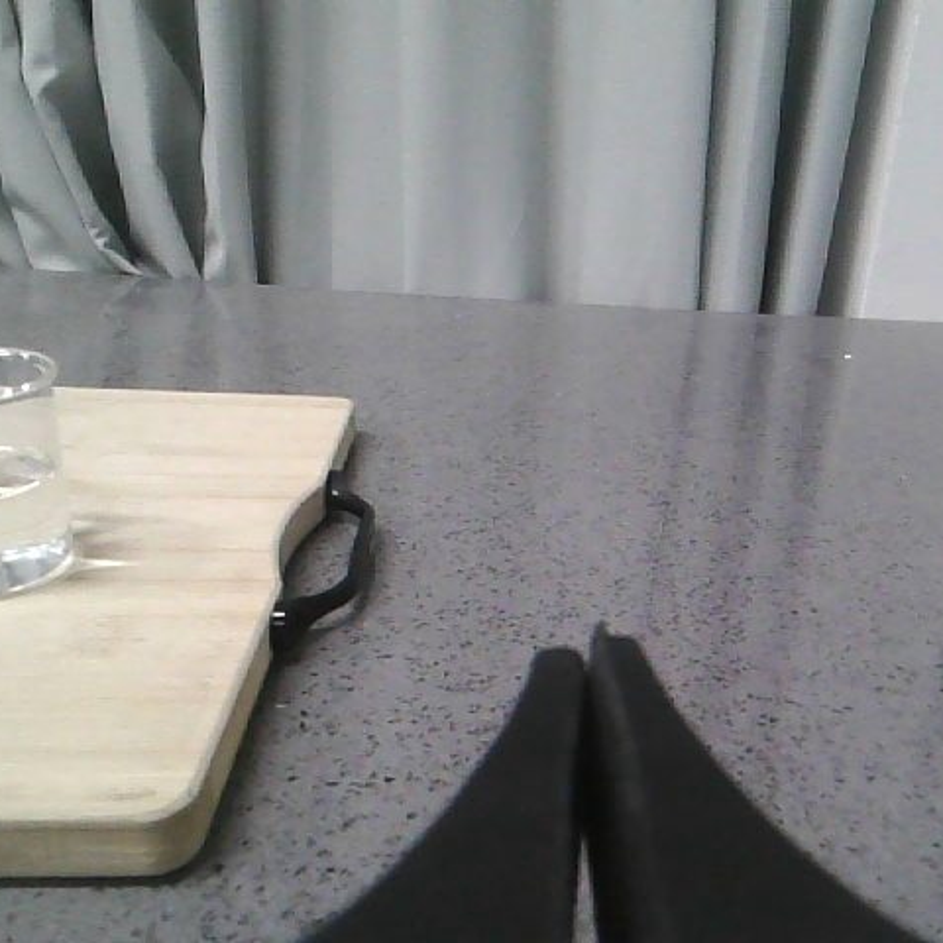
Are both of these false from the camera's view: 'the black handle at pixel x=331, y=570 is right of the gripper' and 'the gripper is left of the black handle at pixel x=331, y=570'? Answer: Yes.
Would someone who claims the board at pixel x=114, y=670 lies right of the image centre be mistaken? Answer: Yes.
